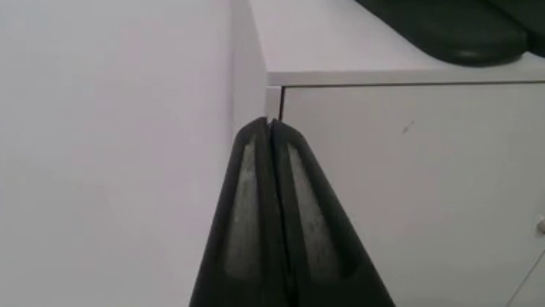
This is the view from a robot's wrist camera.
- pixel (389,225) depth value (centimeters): 37
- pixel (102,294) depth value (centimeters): 81
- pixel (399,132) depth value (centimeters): 31
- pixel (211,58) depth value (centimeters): 56
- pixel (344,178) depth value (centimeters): 32
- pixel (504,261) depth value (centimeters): 43
